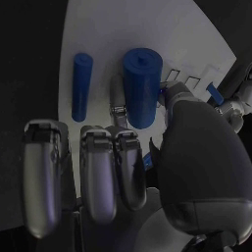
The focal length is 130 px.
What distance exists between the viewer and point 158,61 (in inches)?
4.15

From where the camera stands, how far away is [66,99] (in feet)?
0.379

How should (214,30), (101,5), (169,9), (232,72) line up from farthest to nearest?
(232,72) → (214,30) → (169,9) → (101,5)

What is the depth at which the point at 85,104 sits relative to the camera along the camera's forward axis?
0.358 ft

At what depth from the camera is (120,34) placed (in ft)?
0.323

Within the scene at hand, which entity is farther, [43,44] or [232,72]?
[232,72]

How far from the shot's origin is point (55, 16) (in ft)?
0.228

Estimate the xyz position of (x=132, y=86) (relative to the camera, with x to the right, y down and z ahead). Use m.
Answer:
(0.006, -0.027, 0.110)

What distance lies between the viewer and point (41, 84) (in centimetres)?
9.7

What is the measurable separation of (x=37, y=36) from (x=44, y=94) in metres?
0.042

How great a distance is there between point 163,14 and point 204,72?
0.505 ft

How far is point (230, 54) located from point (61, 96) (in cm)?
32.8

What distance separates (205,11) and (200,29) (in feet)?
0.066

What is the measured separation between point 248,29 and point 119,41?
13.00 inches

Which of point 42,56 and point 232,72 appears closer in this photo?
point 42,56

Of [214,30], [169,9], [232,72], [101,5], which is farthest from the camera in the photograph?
[232,72]

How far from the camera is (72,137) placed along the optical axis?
0.505ft

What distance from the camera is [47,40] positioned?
7.8cm

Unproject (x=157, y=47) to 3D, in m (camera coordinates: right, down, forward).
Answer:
(0.031, -0.065, 0.124)

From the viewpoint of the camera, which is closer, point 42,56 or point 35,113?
point 42,56

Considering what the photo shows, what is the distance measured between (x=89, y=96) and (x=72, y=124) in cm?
3.4

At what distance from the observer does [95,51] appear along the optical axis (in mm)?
99

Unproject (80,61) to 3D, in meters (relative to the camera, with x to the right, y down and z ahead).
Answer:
(-0.034, -0.036, 0.087)
